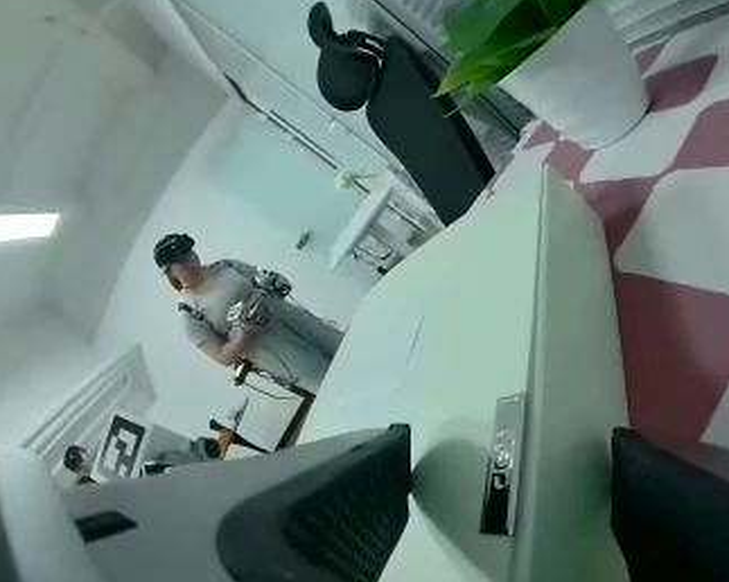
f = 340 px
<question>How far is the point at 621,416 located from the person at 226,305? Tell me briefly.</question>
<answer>approx 64.9 inches</answer>
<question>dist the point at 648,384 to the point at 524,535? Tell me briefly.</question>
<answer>Just about 3.0 inches.</answer>
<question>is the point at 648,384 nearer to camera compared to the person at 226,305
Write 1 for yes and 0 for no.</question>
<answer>1</answer>
